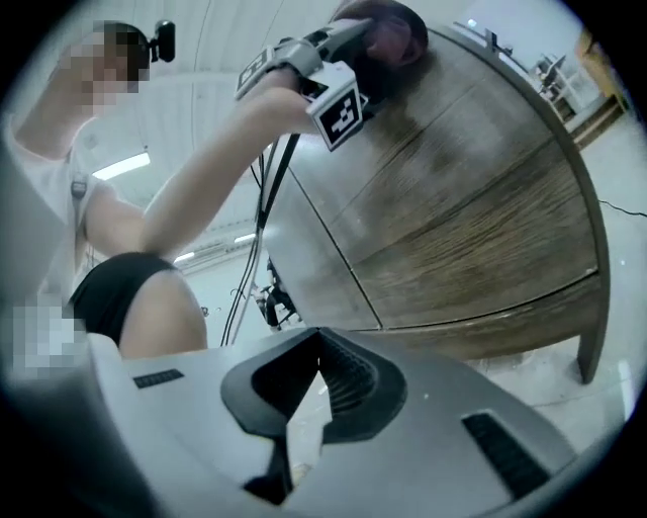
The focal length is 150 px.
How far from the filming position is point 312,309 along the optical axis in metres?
0.505

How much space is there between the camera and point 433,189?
6.18 inches

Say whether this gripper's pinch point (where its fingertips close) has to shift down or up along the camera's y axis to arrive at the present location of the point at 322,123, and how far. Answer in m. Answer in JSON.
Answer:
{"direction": "up", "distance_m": 0.170}

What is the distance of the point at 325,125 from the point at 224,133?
88 mm

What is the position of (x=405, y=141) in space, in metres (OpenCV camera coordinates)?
(0.109, -0.149, 0.157)

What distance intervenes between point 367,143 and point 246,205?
14.052 ft

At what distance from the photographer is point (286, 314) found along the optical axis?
7.521ft

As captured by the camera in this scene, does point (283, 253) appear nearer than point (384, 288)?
No

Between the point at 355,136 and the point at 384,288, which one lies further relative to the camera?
the point at 384,288

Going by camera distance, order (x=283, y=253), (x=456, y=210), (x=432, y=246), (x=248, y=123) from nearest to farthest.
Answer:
1. (x=248, y=123)
2. (x=456, y=210)
3. (x=432, y=246)
4. (x=283, y=253)

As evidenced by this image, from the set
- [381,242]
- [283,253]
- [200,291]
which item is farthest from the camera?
[200,291]

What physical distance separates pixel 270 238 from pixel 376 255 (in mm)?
449

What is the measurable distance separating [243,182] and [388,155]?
357.5 cm

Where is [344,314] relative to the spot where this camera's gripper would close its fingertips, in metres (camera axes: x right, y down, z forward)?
(0.065, 0.098, 0.273)

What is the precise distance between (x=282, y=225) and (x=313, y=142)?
0.874ft

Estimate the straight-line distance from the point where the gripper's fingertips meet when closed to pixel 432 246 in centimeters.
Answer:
18.4

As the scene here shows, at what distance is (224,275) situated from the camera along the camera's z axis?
4.496 metres

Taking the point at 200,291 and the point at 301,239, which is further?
the point at 200,291

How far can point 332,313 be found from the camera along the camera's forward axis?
0.421 meters

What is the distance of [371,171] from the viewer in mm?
210

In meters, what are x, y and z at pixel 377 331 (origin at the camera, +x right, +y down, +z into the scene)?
(0.122, 0.166, 0.306)

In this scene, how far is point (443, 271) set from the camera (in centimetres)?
17.7

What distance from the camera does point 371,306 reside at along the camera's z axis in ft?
0.982

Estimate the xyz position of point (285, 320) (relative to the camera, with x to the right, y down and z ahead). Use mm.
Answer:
(-541, 964, 2163)

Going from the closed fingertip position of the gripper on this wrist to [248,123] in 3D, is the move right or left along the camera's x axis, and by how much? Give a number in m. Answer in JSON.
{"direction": "left", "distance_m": 0.055}

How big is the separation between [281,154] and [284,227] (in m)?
0.212

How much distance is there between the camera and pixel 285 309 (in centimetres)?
228.8
